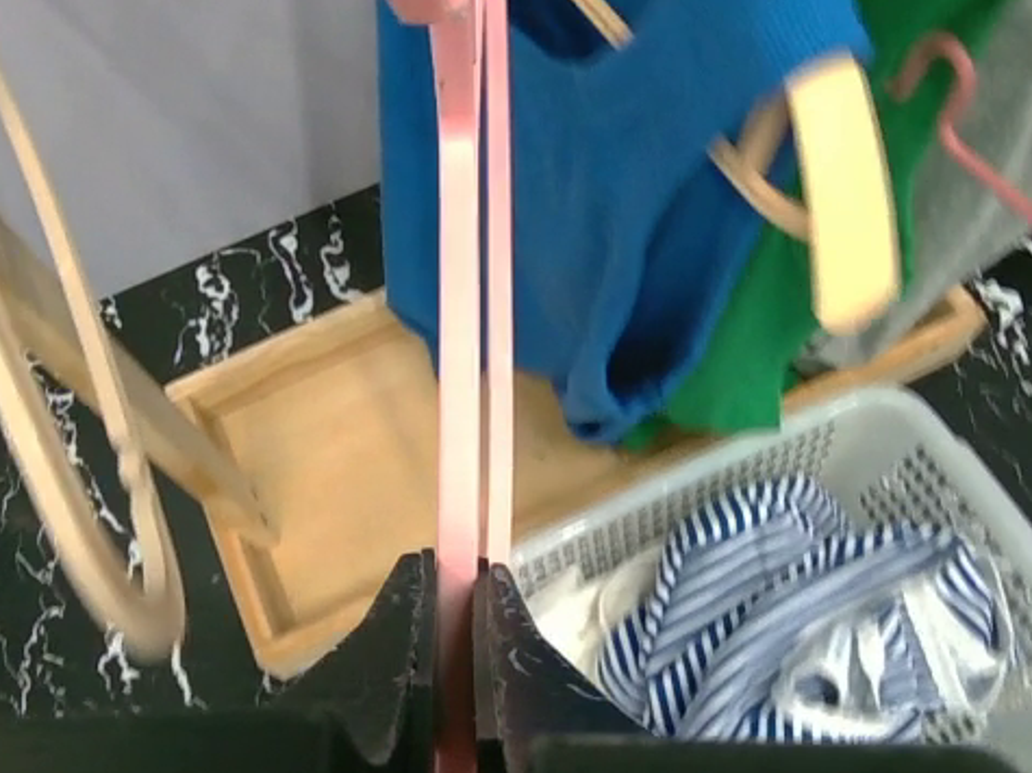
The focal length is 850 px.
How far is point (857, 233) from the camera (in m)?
0.238
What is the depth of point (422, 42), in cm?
42.8
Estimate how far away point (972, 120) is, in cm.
43.9
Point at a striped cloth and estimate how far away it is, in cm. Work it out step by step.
Pixel: (787, 622)
Opposite edges: (637, 609), (1004, 609)
Apparent span = 1004 - 637 = 367 px
True span ≈ 20.8 cm
Distance = focal length × true span / apparent span = 850 × 20.8 / 367 = 48.2 cm
